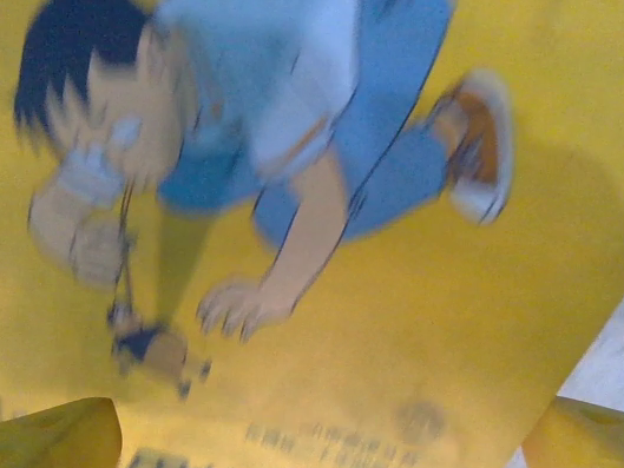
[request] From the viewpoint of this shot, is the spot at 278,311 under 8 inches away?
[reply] Yes
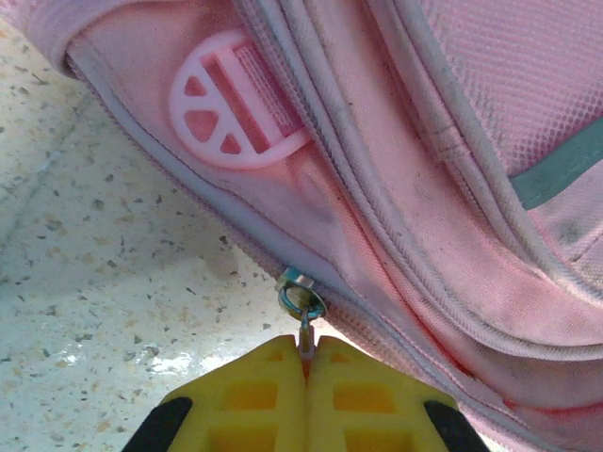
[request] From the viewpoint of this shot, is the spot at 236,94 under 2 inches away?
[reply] No
